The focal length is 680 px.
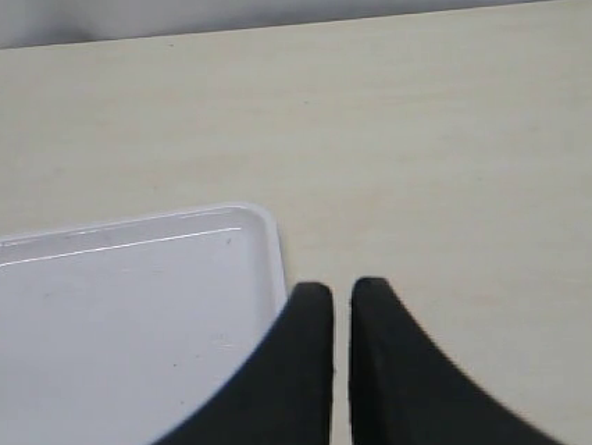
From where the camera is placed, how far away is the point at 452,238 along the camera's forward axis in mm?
413

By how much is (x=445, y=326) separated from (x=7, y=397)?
225 mm

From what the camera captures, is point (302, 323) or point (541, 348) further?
point (541, 348)

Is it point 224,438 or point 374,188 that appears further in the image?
point 374,188

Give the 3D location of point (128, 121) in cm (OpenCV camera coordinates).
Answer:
(-13.7, -8.3, 56.1)

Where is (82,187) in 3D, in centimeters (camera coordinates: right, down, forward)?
(-15.2, -2.6, 49.4)

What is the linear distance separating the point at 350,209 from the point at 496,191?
0.315ft

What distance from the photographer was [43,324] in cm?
39.4

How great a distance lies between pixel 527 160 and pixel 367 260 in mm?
147

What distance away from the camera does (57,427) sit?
1.120ft

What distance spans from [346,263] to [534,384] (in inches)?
4.86

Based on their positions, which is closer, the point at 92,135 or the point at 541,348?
the point at 541,348

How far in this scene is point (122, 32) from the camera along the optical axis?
705mm

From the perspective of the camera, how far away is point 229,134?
532 mm

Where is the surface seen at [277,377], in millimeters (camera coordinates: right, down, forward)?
(-2, 18, 84)

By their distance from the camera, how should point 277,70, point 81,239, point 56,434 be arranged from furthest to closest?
point 277,70 > point 81,239 > point 56,434

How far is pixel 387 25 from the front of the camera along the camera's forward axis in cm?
66.4

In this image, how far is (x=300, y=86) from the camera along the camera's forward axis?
1.910 feet

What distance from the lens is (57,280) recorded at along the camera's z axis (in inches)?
16.59

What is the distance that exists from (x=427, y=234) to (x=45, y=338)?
226mm

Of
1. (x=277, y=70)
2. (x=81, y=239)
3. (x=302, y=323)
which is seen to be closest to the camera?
(x=302, y=323)

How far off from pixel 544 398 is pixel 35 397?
24.7cm

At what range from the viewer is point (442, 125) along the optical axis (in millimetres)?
511
